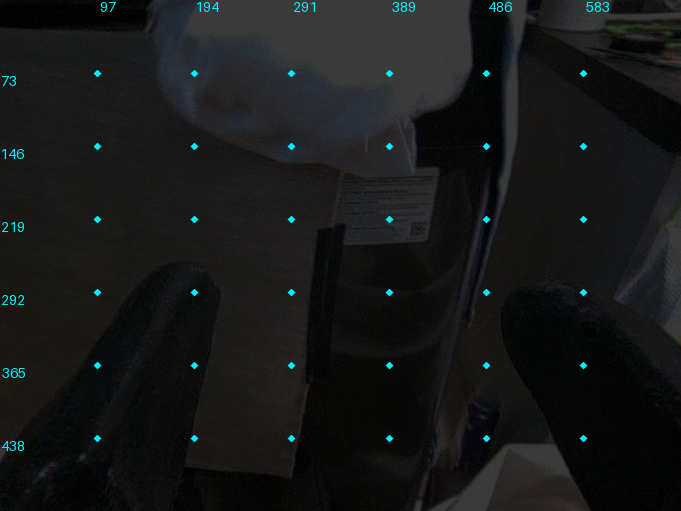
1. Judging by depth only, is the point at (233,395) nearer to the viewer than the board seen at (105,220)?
nope
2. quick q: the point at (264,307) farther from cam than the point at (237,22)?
yep
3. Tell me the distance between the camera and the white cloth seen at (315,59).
21.5 cm
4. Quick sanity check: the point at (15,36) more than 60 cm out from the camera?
nope
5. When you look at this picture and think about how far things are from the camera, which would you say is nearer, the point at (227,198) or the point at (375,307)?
the point at (227,198)
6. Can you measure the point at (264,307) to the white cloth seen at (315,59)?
17.2 cm
